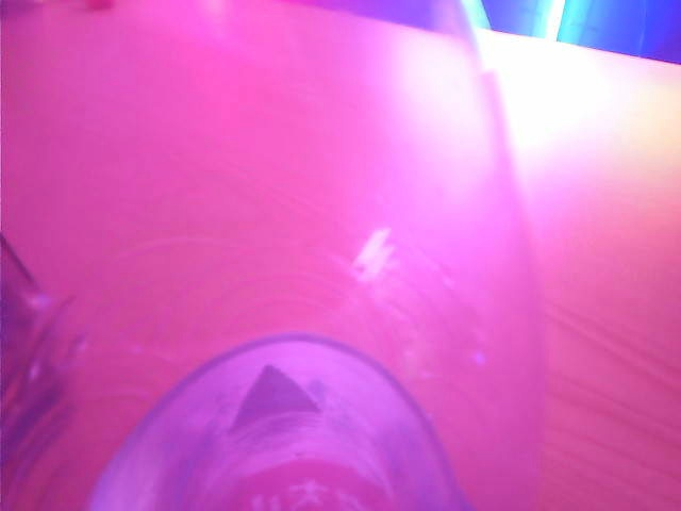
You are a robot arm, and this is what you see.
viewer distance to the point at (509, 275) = 291 mm
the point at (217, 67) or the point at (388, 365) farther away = the point at (217, 67)
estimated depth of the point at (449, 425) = 227 mm
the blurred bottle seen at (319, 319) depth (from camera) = 273 mm
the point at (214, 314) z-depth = 281 mm
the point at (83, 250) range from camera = 336 mm
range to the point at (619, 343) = 252 mm
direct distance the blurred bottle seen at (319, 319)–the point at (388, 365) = 48 mm
